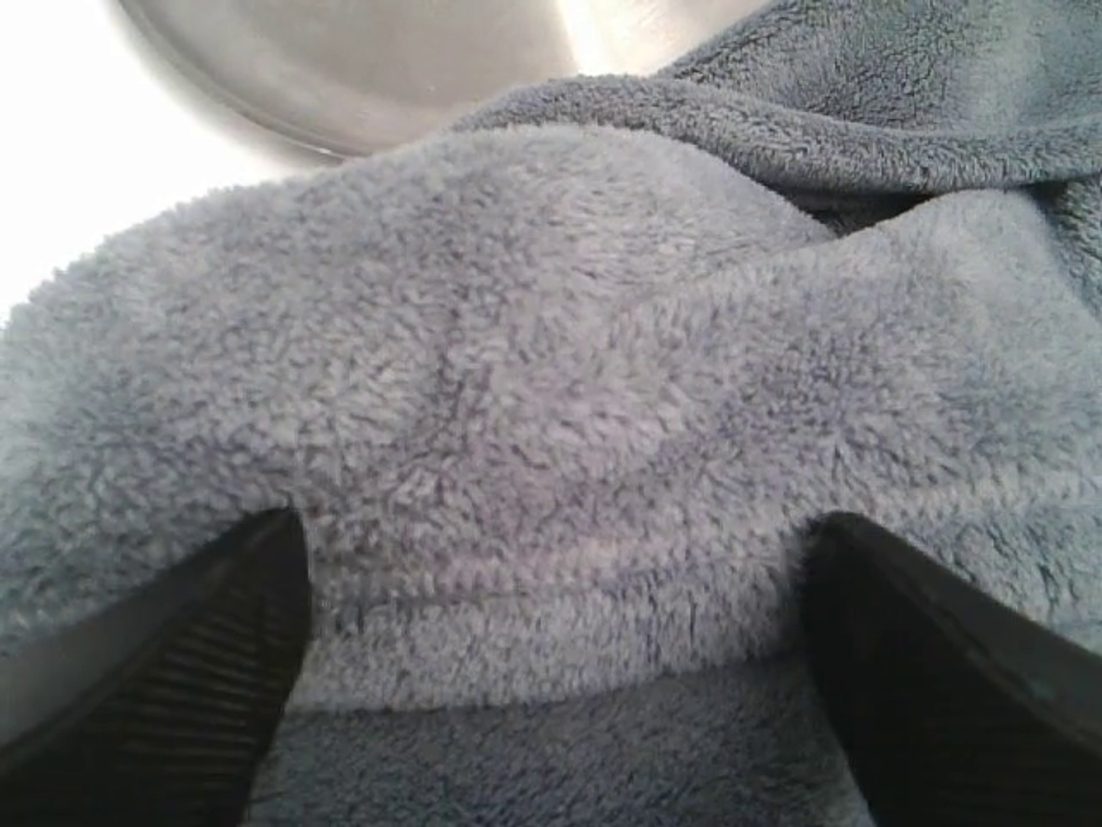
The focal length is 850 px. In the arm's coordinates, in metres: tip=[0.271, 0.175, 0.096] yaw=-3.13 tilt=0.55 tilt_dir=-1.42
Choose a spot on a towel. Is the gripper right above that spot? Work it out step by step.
Towel: at (567, 345)
Spot straight below the gripper: (561, 617)
Offset right in the image ≈ 0.000 m
Offset up in the image ≈ 0.036 m
Image right, in the arm's axes = (cos(yaw), sin(yaw)) = (cos(-3.13), sin(-3.13)) = (-1.000, -0.012)
Image up, in the arm's axes = (-sin(yaw), cos(yaw)) = (0.012, -1.000)
Move = offset right × image right + offset up × image up = 0.000 × (-1.000, -0.012) + 0.036 × (0.012, -1.000) = (0.000, -0.036) m
Goal = tip + move = (0.271, 0.175) + (0.000, -0.036) = (0.271, 0.139) m
Length of the move = √(0.000² + (-0.036)²) = 0.036 m
Lined up (within 0.02 m)? 0.036 ≥ 0.02, so no
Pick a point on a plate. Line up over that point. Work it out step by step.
Plate: at (362, 61)
Spot straight below the gripper: (561, 617)
Offset right in the image ≈ -0.069 m
Offset up in the image ≈ 0.154 m
Image right, in the arm's axes = (cos(yaw), sin(yaw)) = (cos(-3.13), sin(-3.13)) = (-1.000, -0.012)
Image up, in the arm's axes = (-sin(yaw), cos(yaw)) = (0.012, -1.000)
Move = offset right × image right + offset up × image up = -0.069 × (-1.000, -0.012) + 0.154 × (0.012, -1.000) = (0.071, -0.153) m
Goal = tip + move = (0.271, 0.175) + (0.071, -0.153) = (0.342, 0.022) m
Length of the move = √(0.071² + (-0.153)²) = 0.169 m
Lined up before the move (within 0.02 m)? 0.169 ≥ 0.02, so no
